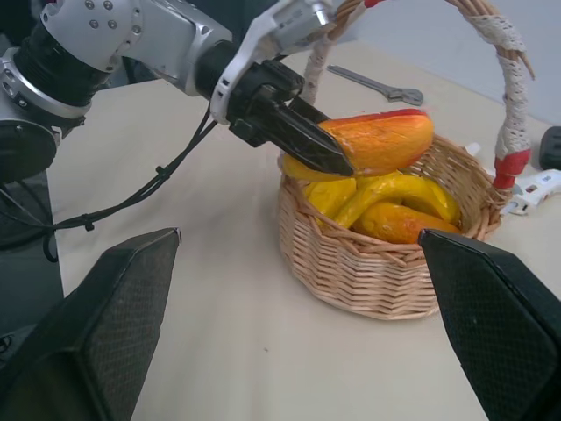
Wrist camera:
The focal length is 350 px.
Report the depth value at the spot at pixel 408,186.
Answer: 0.342 m
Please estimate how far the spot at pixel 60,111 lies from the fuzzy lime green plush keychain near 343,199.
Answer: Not in frame
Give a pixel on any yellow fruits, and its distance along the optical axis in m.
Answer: 386,207, 0.326 m
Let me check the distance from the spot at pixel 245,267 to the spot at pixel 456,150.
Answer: 0.254 m
